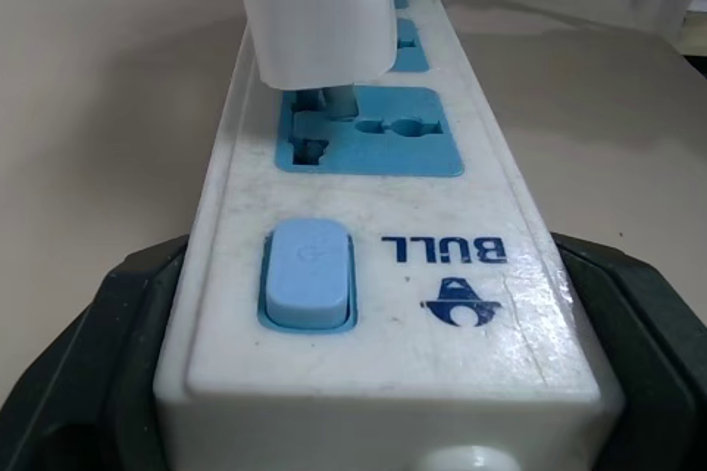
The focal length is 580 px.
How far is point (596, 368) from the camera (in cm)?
7.1
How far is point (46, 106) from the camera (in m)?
0.17
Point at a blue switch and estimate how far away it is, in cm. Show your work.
Location: (309, 267)
Edges: (265, 275), (352, 275)
Size in the image = 352 − 265 = 87 px
True size ≈ 1.1 cm
Distance from the camera = focal length × true size / size in the image = 580 × 1.1 / 87 = 7.3 cm
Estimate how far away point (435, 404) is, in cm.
6.8
